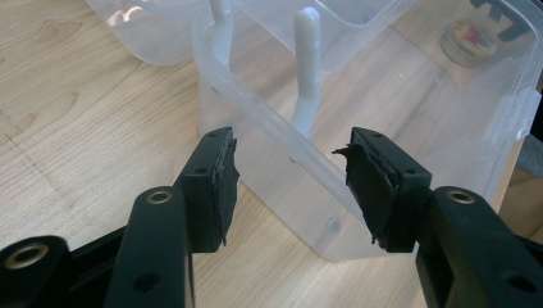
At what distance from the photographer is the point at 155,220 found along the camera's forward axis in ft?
0.215

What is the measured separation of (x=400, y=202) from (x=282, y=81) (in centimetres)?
22.2

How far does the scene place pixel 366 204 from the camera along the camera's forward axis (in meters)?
0.095

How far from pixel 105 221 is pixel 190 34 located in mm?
186

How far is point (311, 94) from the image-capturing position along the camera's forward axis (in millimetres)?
128

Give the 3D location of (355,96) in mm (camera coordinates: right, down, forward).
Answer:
(92, -61, 298)

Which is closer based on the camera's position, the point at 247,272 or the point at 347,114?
the point at 247,272

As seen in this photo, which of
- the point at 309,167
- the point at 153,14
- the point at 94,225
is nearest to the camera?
the point at 309,167

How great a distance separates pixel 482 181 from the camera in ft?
0.540

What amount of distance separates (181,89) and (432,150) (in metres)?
0.263

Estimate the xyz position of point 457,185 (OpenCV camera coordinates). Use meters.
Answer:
(0.123, 0.021, 0.181)

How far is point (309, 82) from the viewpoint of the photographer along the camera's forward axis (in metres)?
0.123

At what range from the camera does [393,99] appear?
12.29 inches

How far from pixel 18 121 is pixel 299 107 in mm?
211

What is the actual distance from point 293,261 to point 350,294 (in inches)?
1.98

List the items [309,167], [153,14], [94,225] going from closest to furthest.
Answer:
[309,167]
[94,225]
[153,14]

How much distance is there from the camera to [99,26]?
0.834ft

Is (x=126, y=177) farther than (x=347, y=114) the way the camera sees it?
No

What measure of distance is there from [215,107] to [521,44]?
1.208 ft

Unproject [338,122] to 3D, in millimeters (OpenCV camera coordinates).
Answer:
(68, -31, 277)

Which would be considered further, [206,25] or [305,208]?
[305,208]

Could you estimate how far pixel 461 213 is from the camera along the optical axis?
0.065 metres

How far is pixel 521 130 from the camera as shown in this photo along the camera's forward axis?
188mm
